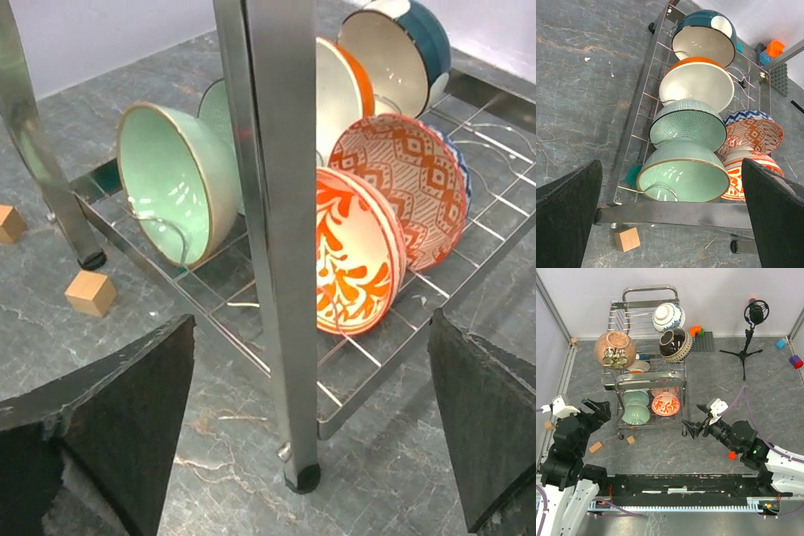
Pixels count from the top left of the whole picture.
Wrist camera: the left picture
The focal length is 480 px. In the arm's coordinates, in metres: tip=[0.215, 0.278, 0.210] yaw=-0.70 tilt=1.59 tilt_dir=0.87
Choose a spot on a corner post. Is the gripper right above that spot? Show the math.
Corner post: at (275, 222)
Spot straight below the gripper: (312, 503)
Error right in the image ≈ -0.010 m
Error up in the image ≈ 0.012 m
Image right, in the arm's axes = (cos(yaw), sin(yaw)) = (cos(-0.70), sin(-0.70)) = (0.765, -0.644)
Image up, in the arm's axes = (-sin(yaw), cos(yaw)) = (0.644, 0.765)
Move = error right * image right + error up * image up = -0.010 * (0.765, -0.644) + 0.012 * (0.644, 0.765) = (0.000, 0.016) m
Target = tip + move = (0.215, 0.278) + (0.000, 0.016) = (0.215, 0.294) m
Length of the move = sqrt(0.000^2 + 0.016^2) = 0.016 m
Lined up (within 0.02 m)? 0.016 < 0.02, so yes
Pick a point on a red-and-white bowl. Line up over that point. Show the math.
Red-and-white bowl: at (354, 252)
Spot straight below the gripper: (312, 503)
Error right in the image ≈ 0.029 m
Error up in the image ≈ 0.154 m
Image right, in the arm's axes = (cos(yaw), sin(yaw)) = (cos(-0.70), sin(-0.70)) = (0.765, -0.644)
Image up, in the arm's axes = (-sin(yaw), cos(yaw)) = (0.644, 0.765)
Move = error right * image right + error up * image up = 0.029 * (0.765, -0.644) + 0.154 * (0.644, 0.765) = (0.121, 0.099) m
Target = tip + move = (0.215, 0.278) + (0.121, 0.099) = (0.336, 0.377) m
Length of the move = sqrt(0.121^2 + 0.099^2) = 0.156 m
Lined up before the move (within 0.02 m)? 0.156 >= 0.02, so no
